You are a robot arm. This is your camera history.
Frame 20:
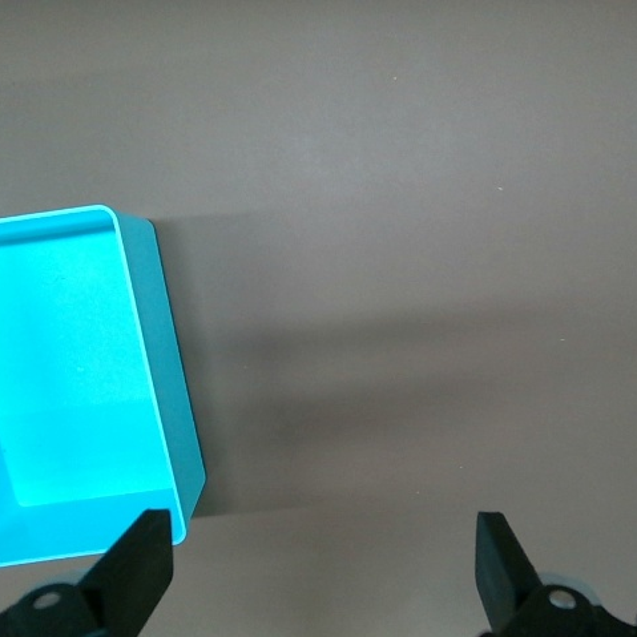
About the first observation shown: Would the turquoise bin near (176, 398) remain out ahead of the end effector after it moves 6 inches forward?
yes
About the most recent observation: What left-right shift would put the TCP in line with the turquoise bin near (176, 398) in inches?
left 6.9
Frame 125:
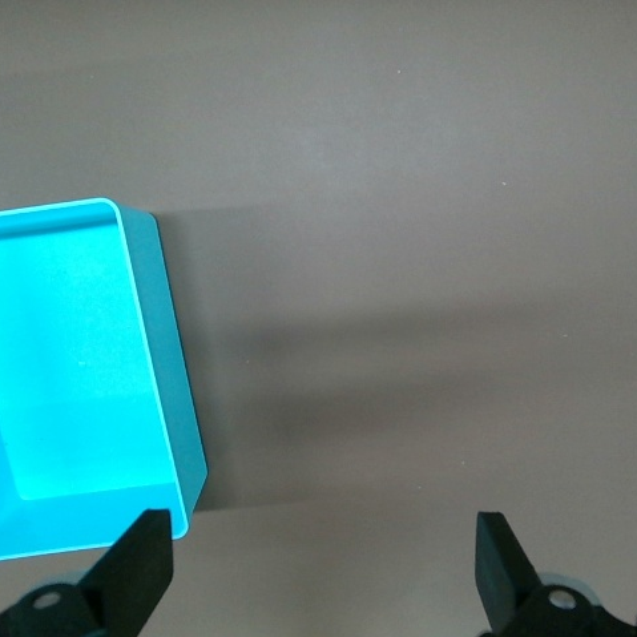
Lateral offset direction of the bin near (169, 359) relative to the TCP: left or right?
left
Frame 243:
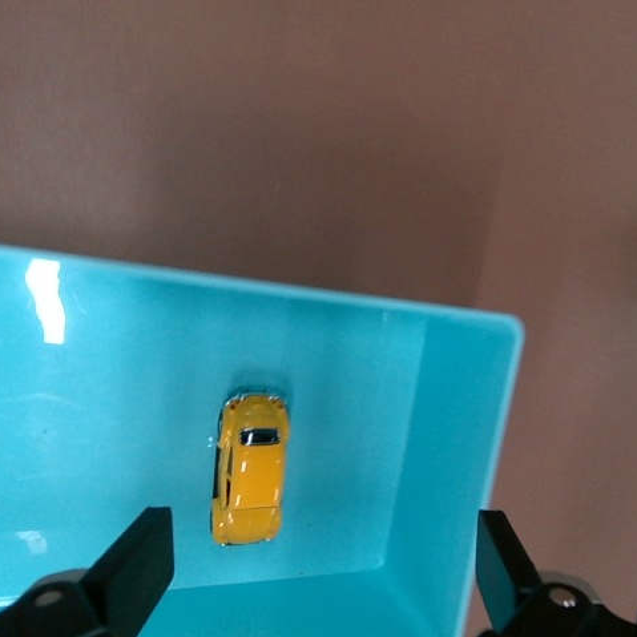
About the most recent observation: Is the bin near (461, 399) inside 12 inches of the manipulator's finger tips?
yes
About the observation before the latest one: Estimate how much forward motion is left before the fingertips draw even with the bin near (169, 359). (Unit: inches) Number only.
13.7
